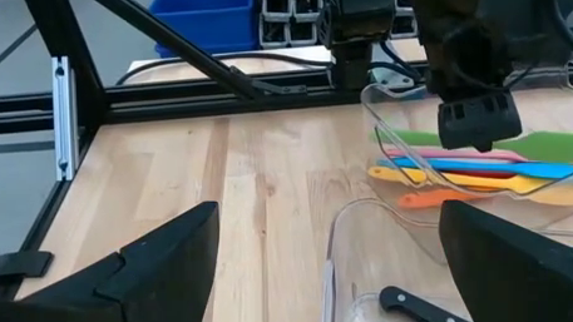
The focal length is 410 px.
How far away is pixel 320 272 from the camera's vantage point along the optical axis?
375 millimetres

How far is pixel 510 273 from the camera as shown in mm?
77

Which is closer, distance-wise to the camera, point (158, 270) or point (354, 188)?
point (158, 270)

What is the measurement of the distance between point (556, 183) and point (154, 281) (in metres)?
0.47

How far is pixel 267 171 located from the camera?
0.48 m

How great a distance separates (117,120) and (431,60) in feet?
1.39

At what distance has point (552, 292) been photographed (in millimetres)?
67

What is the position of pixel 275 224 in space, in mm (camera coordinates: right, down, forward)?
(-12, 65, 417)

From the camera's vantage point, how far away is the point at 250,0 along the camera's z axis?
2.04 meters

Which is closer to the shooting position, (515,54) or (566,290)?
(566,290)

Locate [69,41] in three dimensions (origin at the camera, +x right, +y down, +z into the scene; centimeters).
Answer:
(-26.2, -14.4, 48.2)

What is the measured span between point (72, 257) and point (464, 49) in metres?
0.40

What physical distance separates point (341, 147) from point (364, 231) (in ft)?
0.42

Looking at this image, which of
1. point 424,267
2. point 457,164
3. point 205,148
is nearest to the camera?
point 424,267

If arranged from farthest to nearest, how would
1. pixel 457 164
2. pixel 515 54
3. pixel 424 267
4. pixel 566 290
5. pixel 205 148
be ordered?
1. pixel 205 148
2. pixel 457 164
3. pixel 424 267
4. pixel 515 54
5. pixel 566 290

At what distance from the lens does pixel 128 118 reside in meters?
0.56

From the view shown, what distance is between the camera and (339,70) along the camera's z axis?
537mm

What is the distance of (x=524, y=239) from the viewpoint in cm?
7.9

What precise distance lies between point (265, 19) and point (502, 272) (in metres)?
2.24

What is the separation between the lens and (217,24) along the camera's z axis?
2026 millimetres

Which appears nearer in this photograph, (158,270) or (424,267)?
(158,270)

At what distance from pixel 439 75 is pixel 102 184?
0.38 metres

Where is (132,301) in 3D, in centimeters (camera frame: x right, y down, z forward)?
(-2.3, 2.1, 6.1)
